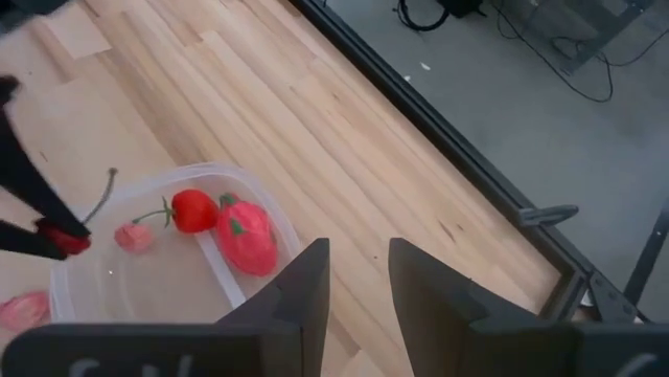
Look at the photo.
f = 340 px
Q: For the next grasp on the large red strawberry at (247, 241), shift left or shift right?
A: Left
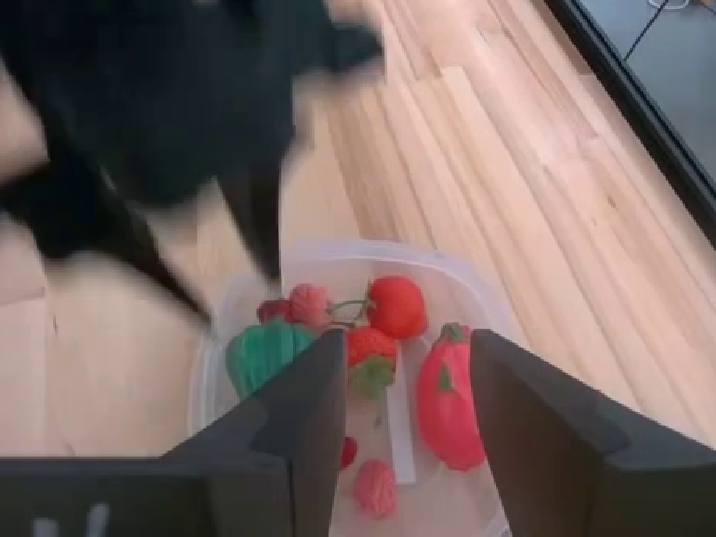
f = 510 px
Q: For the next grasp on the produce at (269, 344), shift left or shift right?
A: Left
